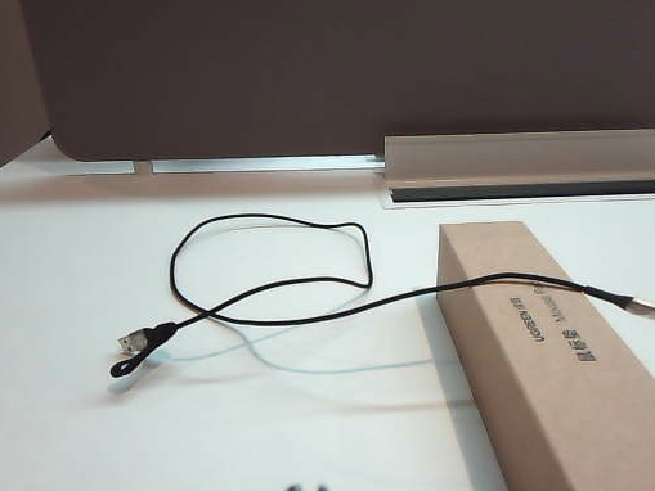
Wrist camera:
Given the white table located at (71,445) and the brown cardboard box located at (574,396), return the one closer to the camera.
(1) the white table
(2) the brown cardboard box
2

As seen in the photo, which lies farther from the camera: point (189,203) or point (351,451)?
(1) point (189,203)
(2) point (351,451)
1

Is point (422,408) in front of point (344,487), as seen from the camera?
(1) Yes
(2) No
2

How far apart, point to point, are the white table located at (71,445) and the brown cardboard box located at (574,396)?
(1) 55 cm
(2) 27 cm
2

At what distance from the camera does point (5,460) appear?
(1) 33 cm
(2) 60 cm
1

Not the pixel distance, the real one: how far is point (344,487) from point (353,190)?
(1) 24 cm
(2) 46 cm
2

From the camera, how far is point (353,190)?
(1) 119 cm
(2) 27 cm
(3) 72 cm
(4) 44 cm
3

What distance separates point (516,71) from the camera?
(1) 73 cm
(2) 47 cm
1

